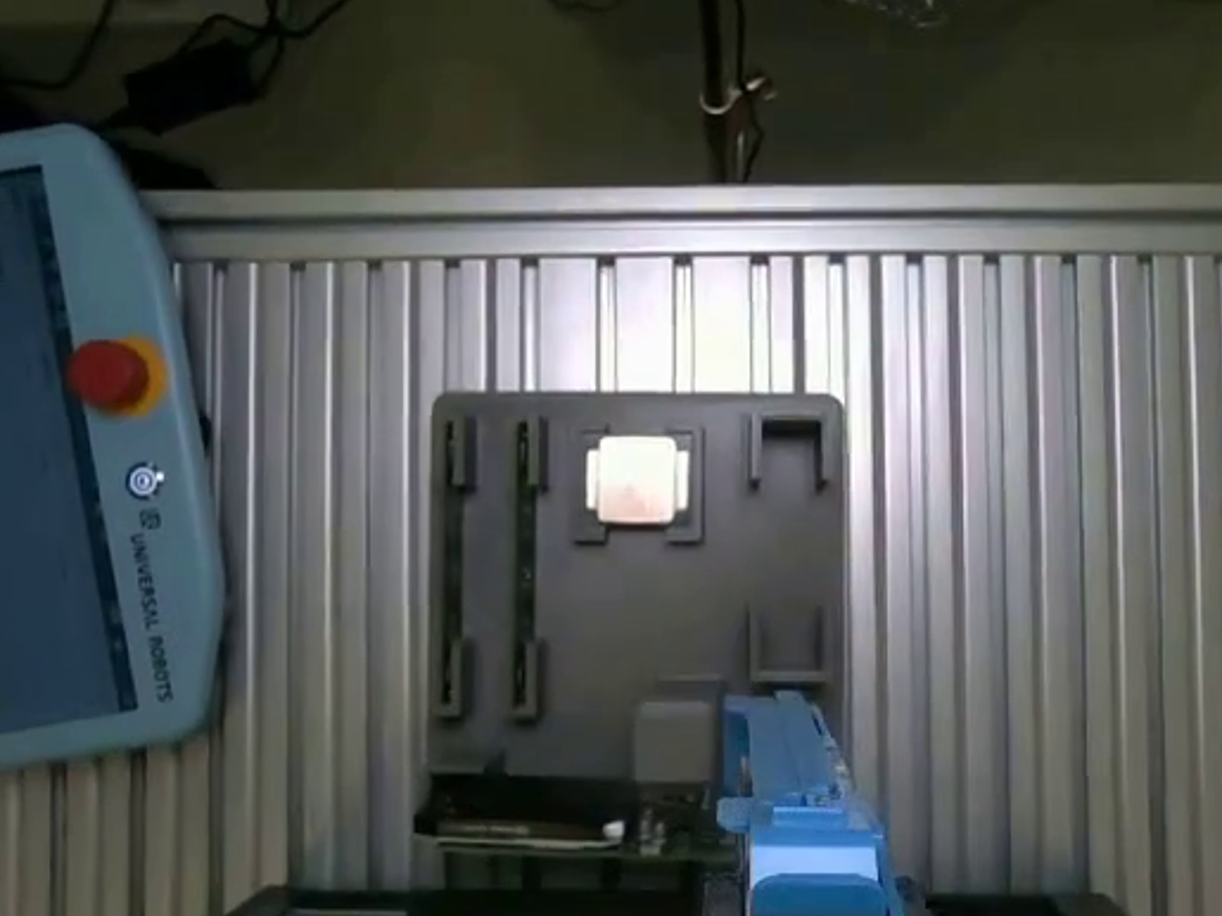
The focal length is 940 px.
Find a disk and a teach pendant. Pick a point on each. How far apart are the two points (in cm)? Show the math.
Disk: pixel (805, 912), depth ≈ 10.4 cm
Teach pendant: pixel (72, 433), depth ≈ 43.5 cm
Gap across the image ≈ 33.2 cm
Depth gap = 43.5 - 10.4 = 33.1 cm
Distance = sqrt(gap across the image^2 + depth gap^2) = sqrt(33.2^2 + 33.1^2) = 46.9 cm
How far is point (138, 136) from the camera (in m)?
1.321
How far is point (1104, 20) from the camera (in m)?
1.328
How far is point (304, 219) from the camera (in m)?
0.478
